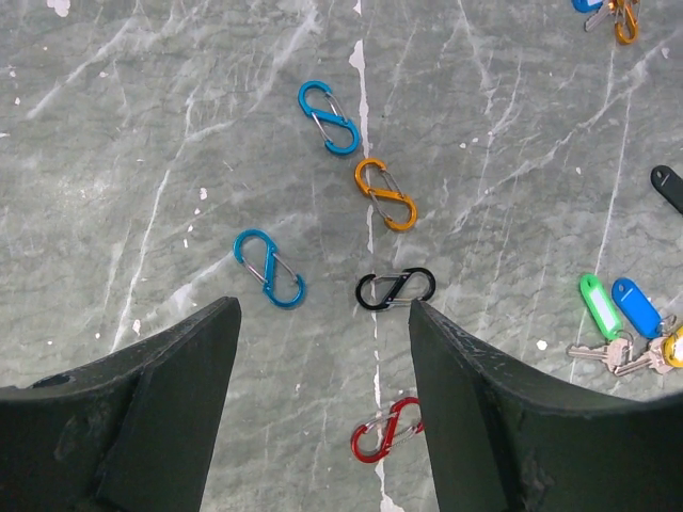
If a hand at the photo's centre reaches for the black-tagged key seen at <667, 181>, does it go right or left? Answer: Right
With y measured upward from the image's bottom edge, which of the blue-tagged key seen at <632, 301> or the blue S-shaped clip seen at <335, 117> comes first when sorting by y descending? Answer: The blue S-shaped clip
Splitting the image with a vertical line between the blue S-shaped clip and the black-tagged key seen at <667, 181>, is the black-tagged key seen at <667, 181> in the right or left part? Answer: Right
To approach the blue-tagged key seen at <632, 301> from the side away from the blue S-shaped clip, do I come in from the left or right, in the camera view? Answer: Right
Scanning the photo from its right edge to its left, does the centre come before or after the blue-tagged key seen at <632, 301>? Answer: After
